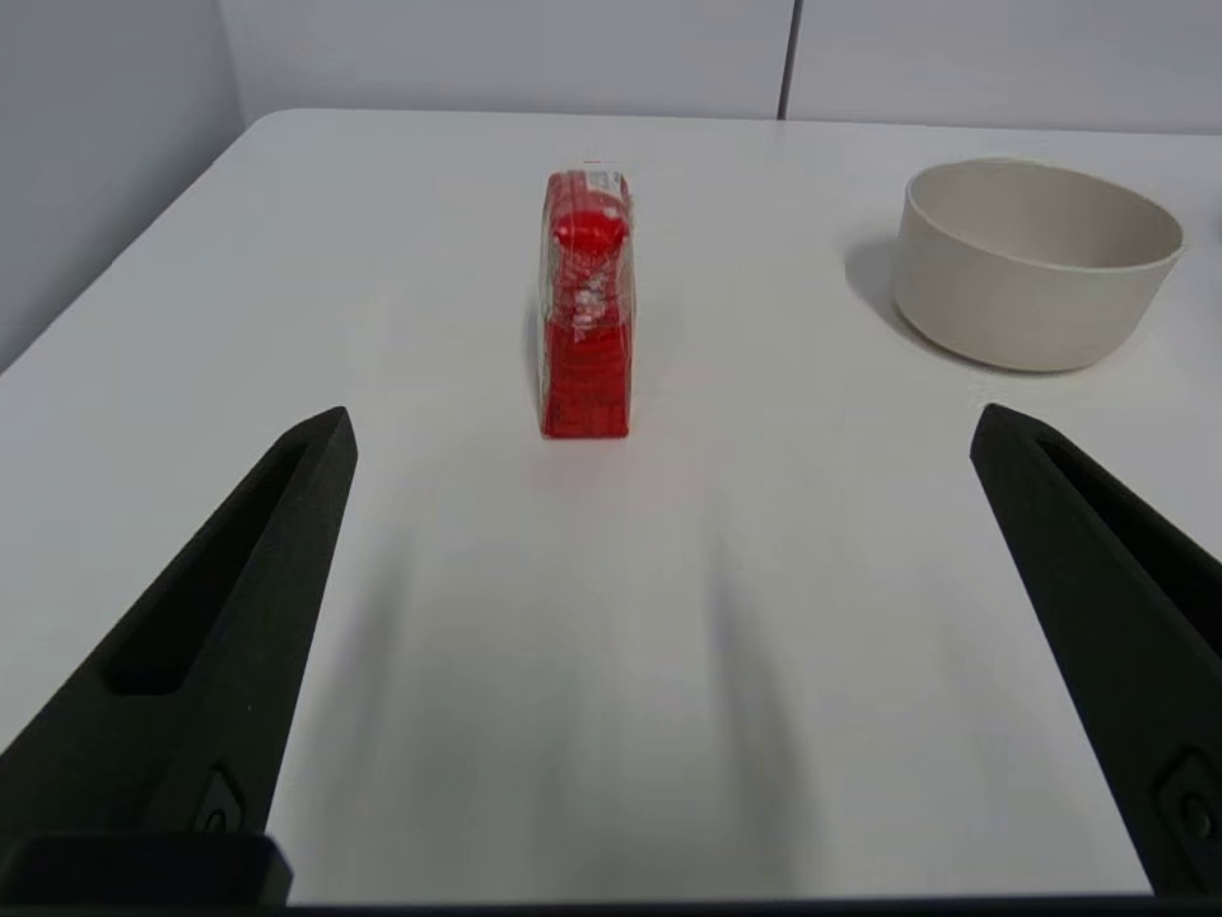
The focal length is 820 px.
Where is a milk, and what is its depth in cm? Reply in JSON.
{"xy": [586, 307], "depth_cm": 27.7}
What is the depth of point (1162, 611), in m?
0.082
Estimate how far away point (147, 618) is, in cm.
8.1
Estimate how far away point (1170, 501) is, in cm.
29.6
